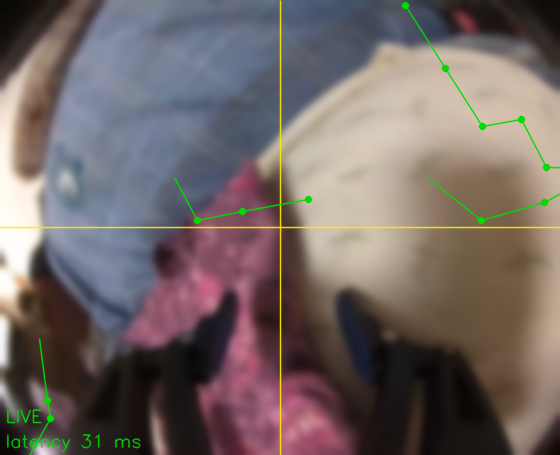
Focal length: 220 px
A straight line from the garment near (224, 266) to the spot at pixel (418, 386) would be 157 millimetres long.
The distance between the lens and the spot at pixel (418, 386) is 64 millimetres.
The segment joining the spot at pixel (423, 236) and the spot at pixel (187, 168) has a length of 278 millimetres.
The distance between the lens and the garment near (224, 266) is 170 millimetres.
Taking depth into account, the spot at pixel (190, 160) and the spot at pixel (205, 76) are 115 millimetres apart.
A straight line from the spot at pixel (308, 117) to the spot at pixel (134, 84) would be 230 millimetres long.
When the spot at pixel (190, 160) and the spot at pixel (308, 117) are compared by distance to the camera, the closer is the spot at pixel (308, 117).
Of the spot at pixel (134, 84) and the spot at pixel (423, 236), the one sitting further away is the spot at pixel (134, 84).
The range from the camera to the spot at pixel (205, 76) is 177 millimetres.
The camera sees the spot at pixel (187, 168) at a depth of 261 millimetres.
